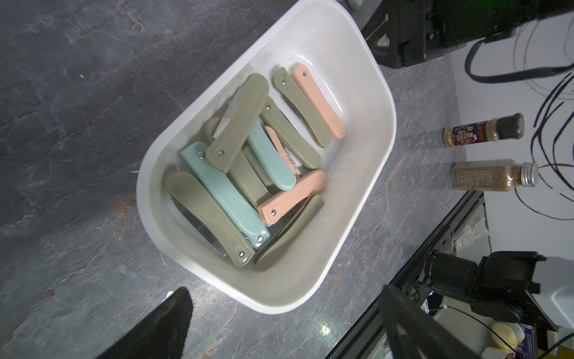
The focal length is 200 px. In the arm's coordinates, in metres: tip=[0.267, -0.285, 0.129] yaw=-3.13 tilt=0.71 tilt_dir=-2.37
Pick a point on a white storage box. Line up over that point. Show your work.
White storage box: at (315, 38)
Spot straight below the gripper: (227, 242)
Offset right in the image: about 0.092 m
Offset up in the image: about 0.193 m
Image right, in the arm's axes = (cos(yaw), sin(yaw)) = (cos(-3.13), sin(-3.13)) = (-1.000, -0.012)
Image up, in the arm's axes = (-sin(yaw), cos(yaw)) = (0.012, -1.000)
Move = offset right * image right + offset up * image up = 0.092 * (-1.000, -0.012) + 0.193 * (0.012, -1.000) = (-0.090, -0.194) m
New position = tip + move = (0.267, -0.285) + (-0.090, -0.194) = (0.177, -0.479) m
Distance to move = sqrt((-0.090)^2 + (-0.194)^2) = 0.214 m
Lined up before moving (within 0.02 m)? 0.214 >= 0.02, so no
